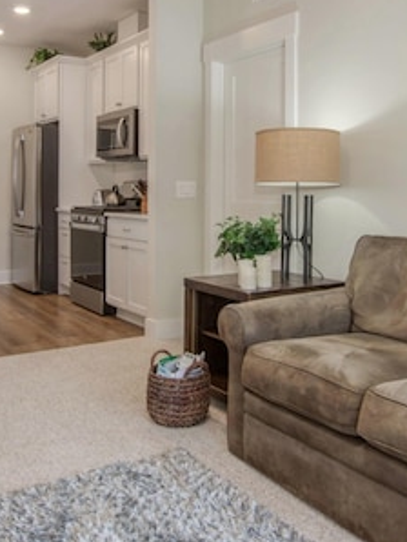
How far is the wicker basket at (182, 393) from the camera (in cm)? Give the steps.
Opposite edges: (179, 353), (179, 428)
Physical size ≈ 34.0 cm
Apparent size = 428 - 353 = 75 px
Focal length ≈ 620 px
Depth = focal length × physical size / apparent size = 620 × 34.0 / 75 = 281.1 cm
